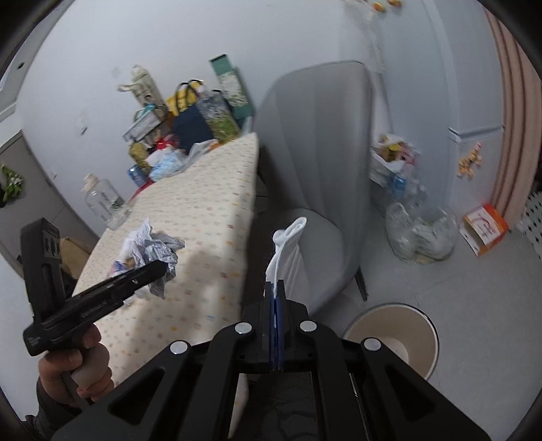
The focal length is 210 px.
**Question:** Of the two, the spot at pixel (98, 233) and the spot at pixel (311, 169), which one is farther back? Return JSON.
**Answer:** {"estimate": "spot at pixel (98, 233)"}

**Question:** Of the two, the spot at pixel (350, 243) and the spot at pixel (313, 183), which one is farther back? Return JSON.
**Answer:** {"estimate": "spot at pixel (313, 183)"}

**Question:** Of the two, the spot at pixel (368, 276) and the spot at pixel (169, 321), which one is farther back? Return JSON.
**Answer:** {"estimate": "spot at pixel (368, 276)"}

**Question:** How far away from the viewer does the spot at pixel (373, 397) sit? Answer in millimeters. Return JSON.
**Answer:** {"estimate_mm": 44}

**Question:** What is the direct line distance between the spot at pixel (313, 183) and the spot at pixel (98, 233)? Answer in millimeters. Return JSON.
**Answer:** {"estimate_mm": 2058}

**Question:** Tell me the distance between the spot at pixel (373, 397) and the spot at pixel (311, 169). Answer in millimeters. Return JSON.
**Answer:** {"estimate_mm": 611}

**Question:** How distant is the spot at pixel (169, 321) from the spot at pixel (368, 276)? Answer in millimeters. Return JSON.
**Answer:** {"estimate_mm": 903}

